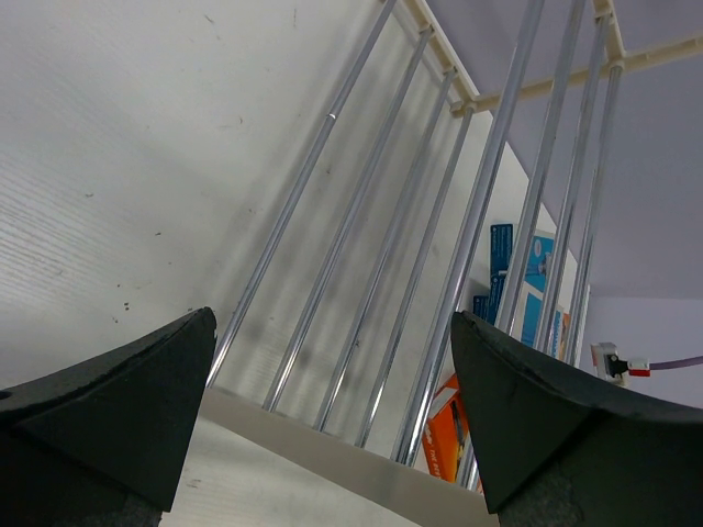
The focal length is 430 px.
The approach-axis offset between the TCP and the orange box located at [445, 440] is 8 cm.
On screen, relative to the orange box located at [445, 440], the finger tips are higher.
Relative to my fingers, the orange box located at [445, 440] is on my right.
